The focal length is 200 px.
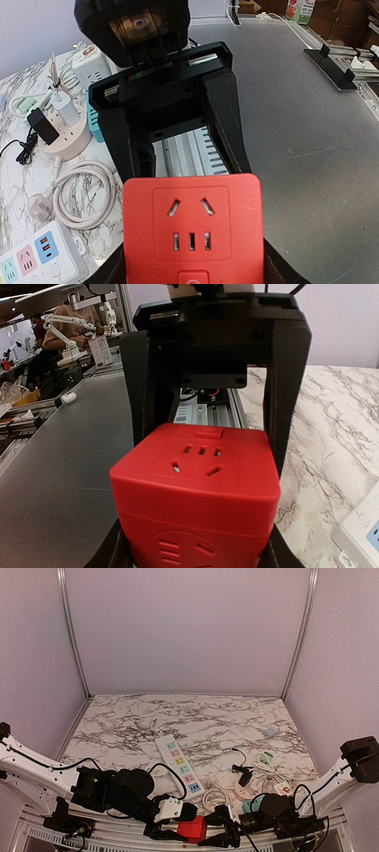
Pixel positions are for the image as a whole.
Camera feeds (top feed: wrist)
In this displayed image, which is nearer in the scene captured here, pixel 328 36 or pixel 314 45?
pixel 314 45

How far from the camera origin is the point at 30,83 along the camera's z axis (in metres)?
0.405

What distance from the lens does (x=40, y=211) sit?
207 millimetres

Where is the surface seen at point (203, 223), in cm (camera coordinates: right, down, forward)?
(0.4, 3.0, 7.5)

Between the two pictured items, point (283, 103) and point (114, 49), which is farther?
point (283, 103)

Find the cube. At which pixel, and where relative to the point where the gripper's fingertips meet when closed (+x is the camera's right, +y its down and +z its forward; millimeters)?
(193,228), offset (-1, -21, -18)

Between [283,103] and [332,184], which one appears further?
[283,103]

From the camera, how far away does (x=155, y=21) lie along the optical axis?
6.8 centimetres

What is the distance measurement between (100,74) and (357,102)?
1.734 ft

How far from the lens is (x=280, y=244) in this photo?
0.687 feet

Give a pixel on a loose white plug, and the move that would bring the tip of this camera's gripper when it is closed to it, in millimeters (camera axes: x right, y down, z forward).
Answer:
(38, 207), offset (-211, 30, 114)

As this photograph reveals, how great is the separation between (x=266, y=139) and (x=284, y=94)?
0.393ft

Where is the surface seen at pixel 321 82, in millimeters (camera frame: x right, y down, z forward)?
(285, -141, 367)

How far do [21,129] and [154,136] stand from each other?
0.371m

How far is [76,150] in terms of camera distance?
27.4 cm

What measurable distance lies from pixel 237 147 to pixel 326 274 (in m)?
0.230

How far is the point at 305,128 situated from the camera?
0.983 ft

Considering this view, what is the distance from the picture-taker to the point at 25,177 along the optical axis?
260 mm

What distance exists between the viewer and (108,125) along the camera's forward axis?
11.1 centimetres
